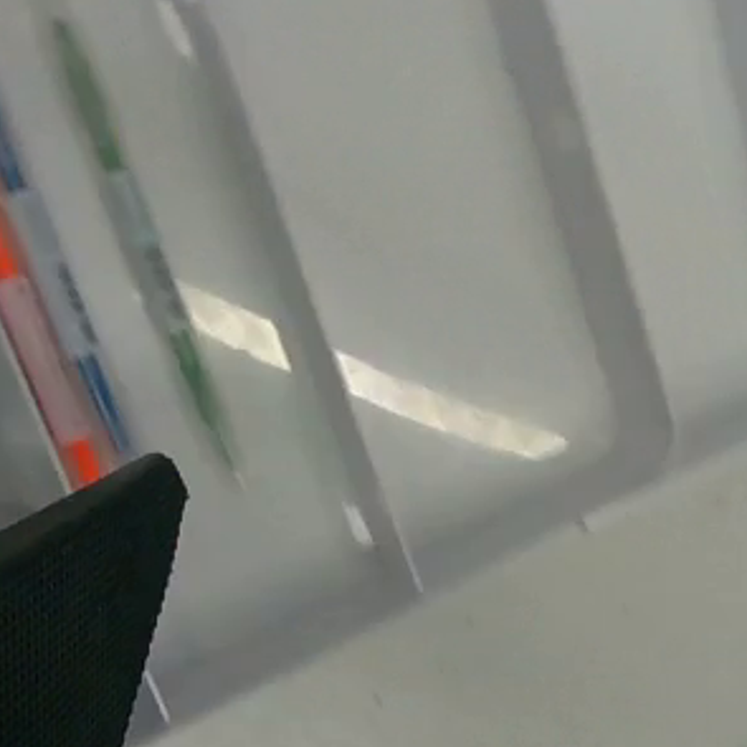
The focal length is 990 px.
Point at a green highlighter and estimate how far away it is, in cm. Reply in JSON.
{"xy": [125, 198], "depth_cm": 29.0}
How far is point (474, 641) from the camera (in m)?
0.353
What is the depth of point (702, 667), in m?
0.397
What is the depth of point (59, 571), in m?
0.112
